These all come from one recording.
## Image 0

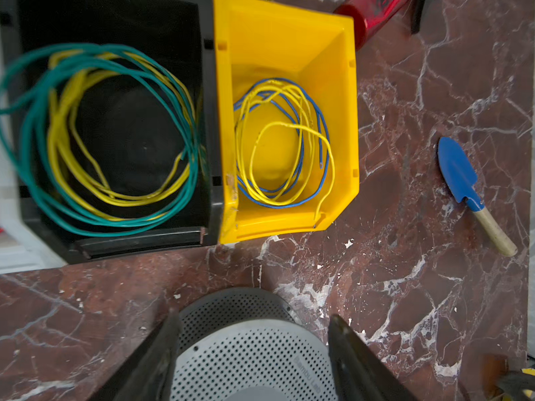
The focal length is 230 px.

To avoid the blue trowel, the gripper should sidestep left.
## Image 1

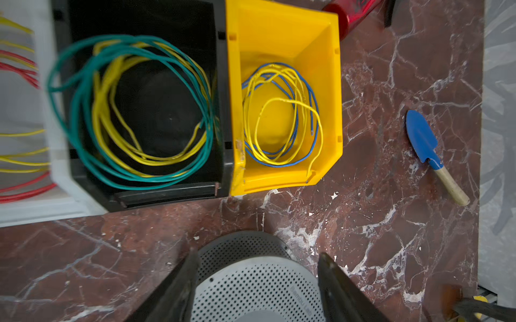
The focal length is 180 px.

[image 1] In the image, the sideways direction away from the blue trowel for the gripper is left.
